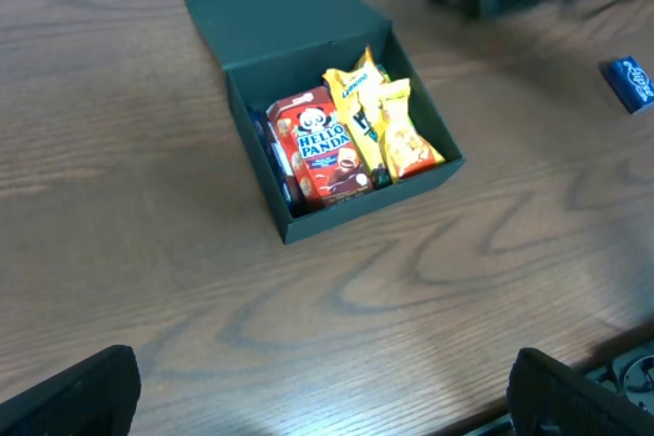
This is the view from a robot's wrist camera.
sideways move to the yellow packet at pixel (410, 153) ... Right 10 centimeters
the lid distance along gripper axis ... 43 centimeters
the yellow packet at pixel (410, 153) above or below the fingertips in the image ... Above
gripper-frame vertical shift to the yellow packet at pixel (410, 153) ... Down 5 centimeters
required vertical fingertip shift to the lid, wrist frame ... Up 7 centimeters
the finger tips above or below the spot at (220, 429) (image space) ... Above
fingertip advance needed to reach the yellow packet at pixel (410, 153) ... 35 centimeters
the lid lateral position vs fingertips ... Left 8 centimeters
